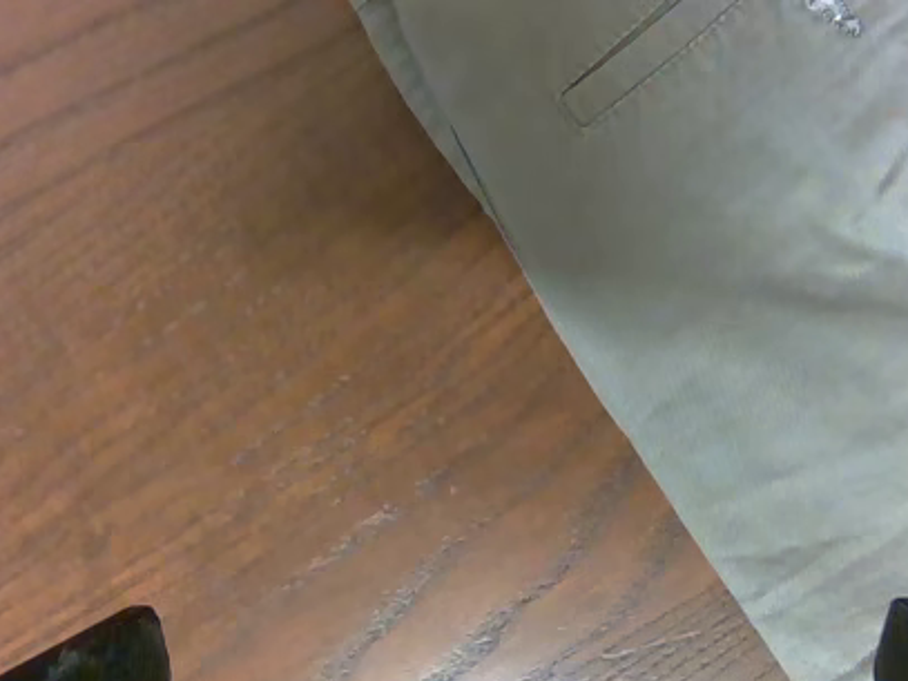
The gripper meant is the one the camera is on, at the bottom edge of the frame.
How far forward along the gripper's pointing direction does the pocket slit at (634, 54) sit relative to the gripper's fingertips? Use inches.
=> about 5.4 inches
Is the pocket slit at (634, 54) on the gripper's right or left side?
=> right
